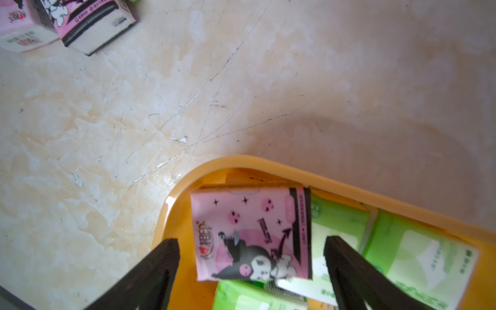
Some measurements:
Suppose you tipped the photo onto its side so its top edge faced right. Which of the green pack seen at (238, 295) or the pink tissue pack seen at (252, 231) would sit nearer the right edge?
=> the pink tissue pack
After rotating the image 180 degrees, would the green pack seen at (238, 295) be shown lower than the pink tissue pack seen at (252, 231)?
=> no
